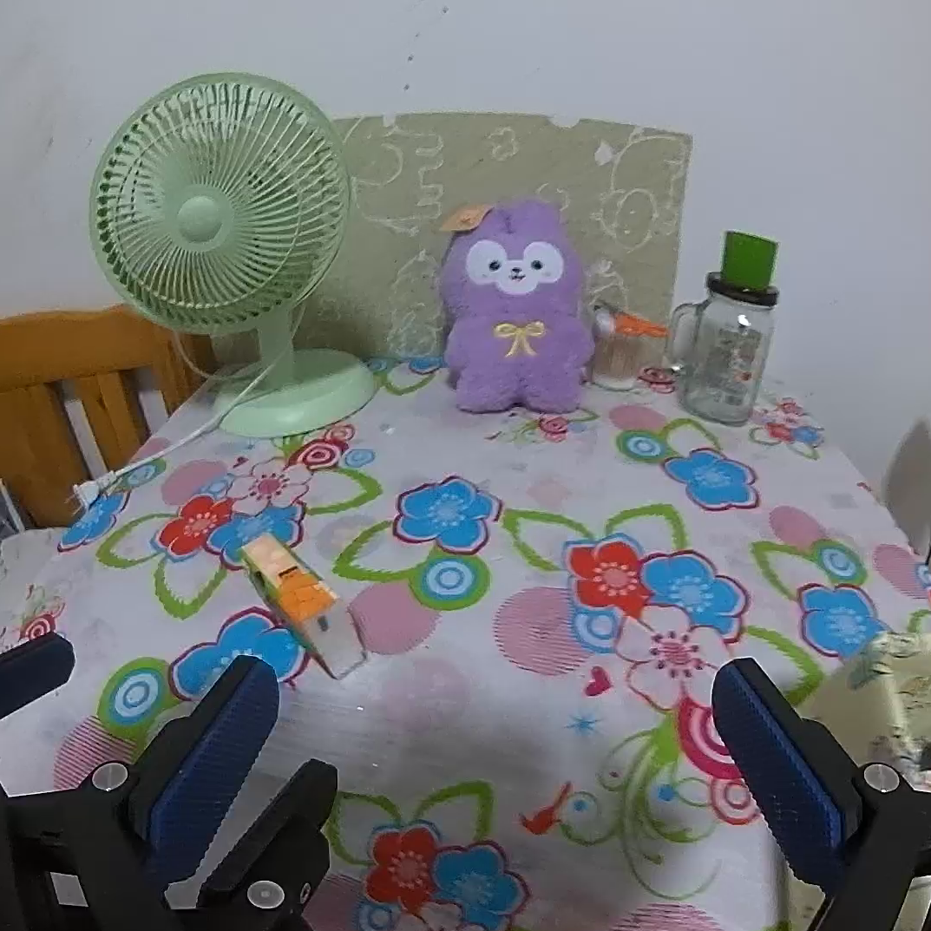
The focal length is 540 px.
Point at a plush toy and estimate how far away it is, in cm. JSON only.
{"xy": [520, 341], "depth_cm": 46.2}
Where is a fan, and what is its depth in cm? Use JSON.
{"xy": [220, 193], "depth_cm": 29.0}
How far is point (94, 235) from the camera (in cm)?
29.6
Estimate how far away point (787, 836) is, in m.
0.068
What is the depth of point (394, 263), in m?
0.543
